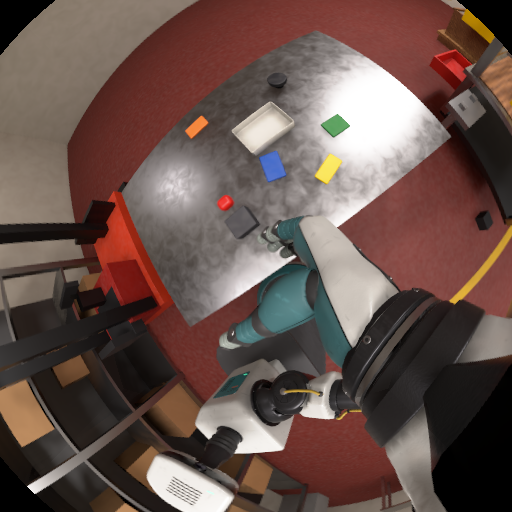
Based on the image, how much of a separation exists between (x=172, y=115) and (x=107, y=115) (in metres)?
2.151

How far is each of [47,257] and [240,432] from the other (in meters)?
3.802

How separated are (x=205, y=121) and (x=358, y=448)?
3.650 m

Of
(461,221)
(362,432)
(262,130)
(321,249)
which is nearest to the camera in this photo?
(321,249)

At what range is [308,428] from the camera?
161.3 centimetres

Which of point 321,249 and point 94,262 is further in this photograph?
point 94,262

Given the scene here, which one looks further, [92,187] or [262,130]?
[92,187]

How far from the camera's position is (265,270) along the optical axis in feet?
2.533

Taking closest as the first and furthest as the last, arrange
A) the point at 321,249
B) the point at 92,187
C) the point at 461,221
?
the point at 321,249 → the point at 461,221 → the point at 92,187

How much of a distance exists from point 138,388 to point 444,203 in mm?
4311

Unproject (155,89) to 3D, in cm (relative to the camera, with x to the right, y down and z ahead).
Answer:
(-147.9, -245.0, 186.7)

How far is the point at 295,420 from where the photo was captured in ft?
5.420

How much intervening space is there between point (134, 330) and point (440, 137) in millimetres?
2142

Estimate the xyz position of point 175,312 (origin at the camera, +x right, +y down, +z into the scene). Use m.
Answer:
(-0.881, 0.618, 1.960)

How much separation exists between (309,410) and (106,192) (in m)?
3.330

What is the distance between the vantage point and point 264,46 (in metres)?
1.360

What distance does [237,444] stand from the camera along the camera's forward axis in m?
0.293

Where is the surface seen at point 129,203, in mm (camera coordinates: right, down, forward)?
(-774, -321, 996)

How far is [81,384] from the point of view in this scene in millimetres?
1426

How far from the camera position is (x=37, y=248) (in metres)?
1.775

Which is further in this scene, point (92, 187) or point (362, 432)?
point (92, 187)

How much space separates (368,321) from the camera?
6.3cm

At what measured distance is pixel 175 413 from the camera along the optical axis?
5.392 feet
